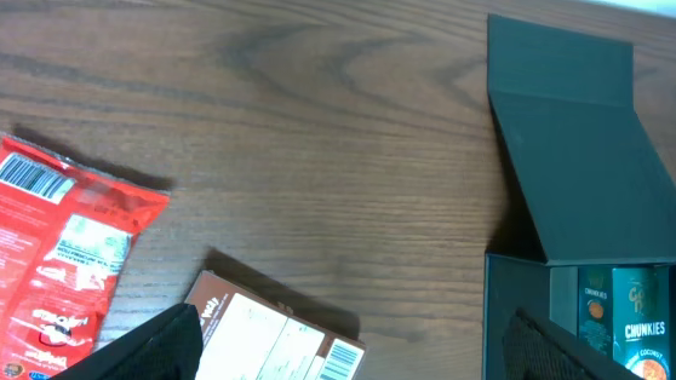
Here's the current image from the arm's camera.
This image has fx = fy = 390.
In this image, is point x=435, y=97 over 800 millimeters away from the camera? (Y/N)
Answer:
N
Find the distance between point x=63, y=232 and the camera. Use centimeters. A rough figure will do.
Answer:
26 centimeters
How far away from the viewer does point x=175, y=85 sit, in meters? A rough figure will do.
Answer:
0.31 meters
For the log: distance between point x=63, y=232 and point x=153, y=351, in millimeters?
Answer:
236 millimeters
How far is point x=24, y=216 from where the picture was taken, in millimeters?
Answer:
257 millimeters
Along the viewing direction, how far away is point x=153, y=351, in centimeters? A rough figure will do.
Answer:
8 centimeters
